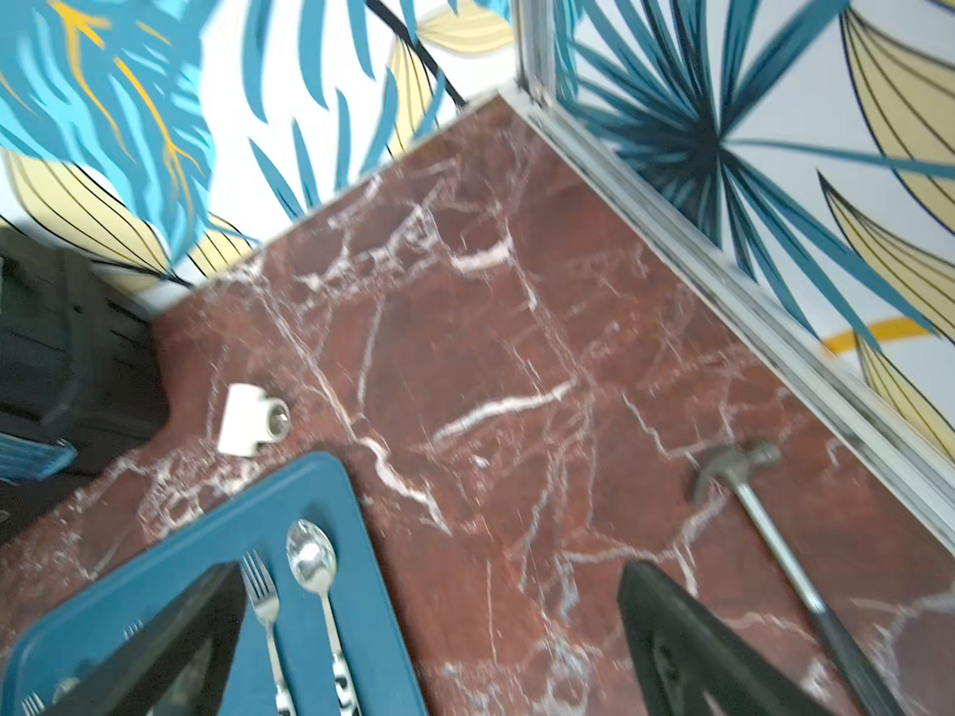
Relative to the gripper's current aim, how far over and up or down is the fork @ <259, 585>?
5.8 in to the left / 9.2 in down.
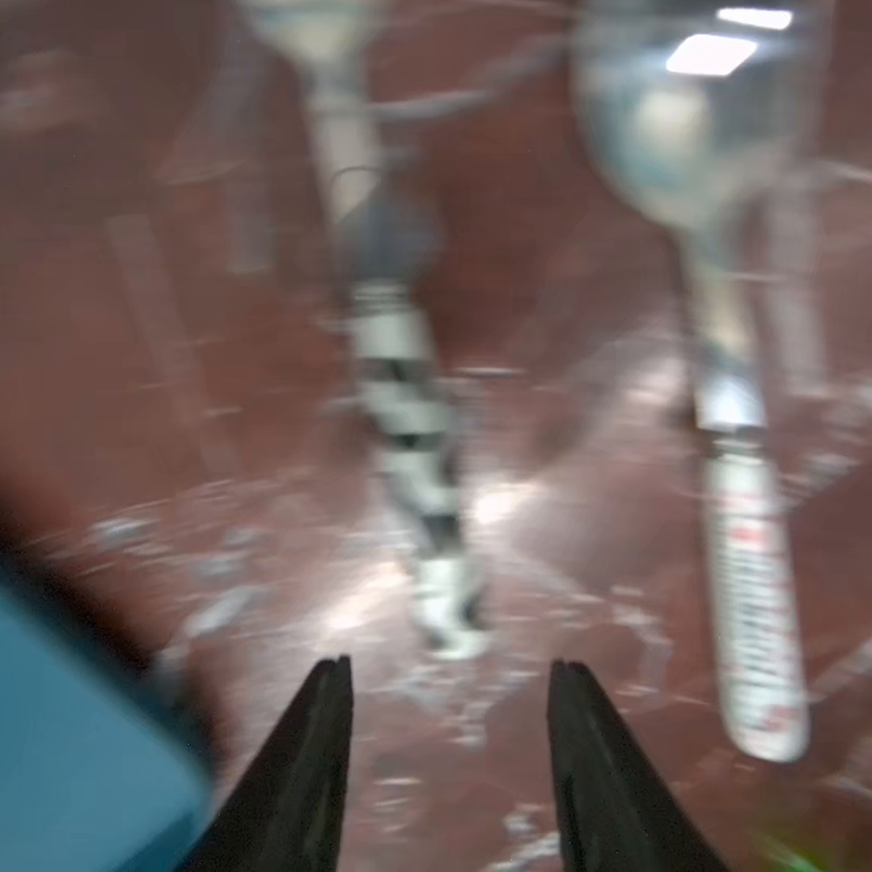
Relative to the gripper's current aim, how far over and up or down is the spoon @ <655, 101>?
1.4 in to the right / 3.4 in up.
